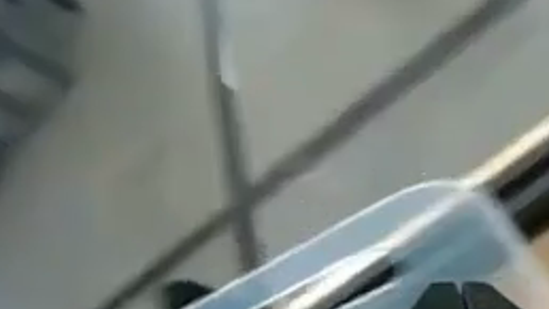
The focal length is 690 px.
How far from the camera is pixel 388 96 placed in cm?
166.7

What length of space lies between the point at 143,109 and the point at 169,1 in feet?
1.68

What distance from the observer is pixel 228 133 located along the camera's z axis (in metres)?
2.07

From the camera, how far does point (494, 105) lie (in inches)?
56.03

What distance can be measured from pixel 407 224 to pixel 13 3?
129.27 inches

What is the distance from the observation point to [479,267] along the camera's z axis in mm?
172

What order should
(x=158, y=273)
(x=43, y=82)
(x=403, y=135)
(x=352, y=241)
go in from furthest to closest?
(x=43, y=82) > (x=158, y=273) > (x=403, y=135) > (x=352, y=241)

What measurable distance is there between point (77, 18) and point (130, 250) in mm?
1565

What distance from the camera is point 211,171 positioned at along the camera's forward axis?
202.6 cm

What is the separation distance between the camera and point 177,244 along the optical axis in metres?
1.98

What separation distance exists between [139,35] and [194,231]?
1107mm

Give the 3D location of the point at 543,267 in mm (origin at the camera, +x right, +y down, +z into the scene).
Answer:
(91, 38, 220)

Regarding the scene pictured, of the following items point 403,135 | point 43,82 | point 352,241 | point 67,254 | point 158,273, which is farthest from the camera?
point 43,82

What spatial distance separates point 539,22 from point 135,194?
1357mm

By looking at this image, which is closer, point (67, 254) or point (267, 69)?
point (267, 69)

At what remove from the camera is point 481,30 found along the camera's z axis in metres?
1.56

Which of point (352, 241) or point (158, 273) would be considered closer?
point (352, 241)

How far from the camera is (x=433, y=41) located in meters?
1.65

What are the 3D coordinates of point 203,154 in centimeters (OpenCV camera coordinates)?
(-19.8, 0.2, 209.6)

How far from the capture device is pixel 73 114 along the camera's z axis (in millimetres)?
2883

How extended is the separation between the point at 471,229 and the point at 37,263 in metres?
2.50

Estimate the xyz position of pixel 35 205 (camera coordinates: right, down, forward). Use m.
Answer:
(-0.862, 0.193, 2.724)
